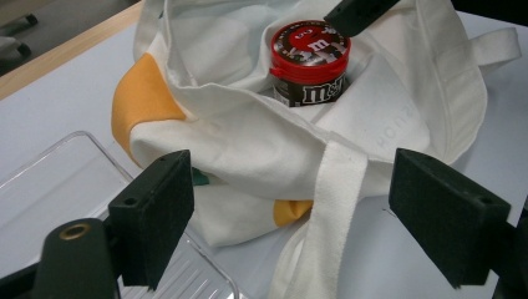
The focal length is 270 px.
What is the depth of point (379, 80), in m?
0.21
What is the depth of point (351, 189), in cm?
13.5
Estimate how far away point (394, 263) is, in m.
0.19
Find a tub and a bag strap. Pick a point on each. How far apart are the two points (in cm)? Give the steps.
Tub: pixel (309, 61), depth: about 20.1 cm
Bag strap: pixel (324, 206), depth: about 13.7 cm
Gap in the image plane: about 9.4 cm
Depth gap = 20.1 - 13.7 = 6.4 cm
Total distance = sqrt(gap in the image plane^2 + depth gap^2) = sqrt(9.4^2 + 6.4^2) = 11.4 cm
